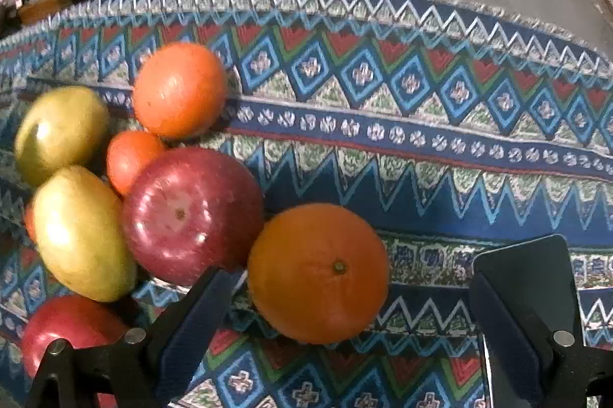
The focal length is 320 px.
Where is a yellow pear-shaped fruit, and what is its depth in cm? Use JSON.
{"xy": [81, 242], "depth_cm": 10.7}
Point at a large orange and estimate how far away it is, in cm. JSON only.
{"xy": [318, 265], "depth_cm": 11.8}
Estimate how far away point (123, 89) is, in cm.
19.5
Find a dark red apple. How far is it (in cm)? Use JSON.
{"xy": [194, 208], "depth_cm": 12.2}
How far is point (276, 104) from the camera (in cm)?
20.2
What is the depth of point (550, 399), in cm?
4.7
